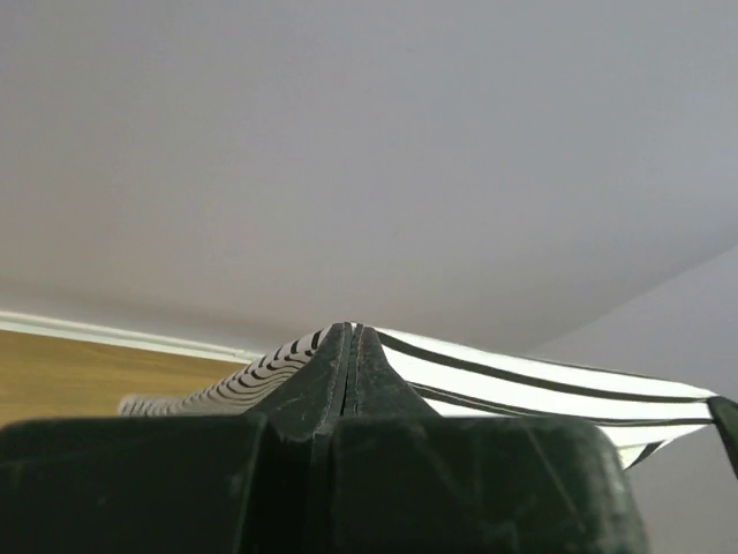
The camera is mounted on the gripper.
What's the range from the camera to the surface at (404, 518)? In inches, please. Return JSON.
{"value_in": 1.2}
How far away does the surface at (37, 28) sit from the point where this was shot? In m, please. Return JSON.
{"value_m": 0.285}
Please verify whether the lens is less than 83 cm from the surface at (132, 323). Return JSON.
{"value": true}
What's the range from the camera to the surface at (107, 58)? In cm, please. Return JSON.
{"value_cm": 30.7}
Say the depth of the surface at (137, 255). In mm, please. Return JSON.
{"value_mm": 481}
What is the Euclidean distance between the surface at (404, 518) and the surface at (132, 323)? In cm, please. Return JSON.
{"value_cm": 63.5}
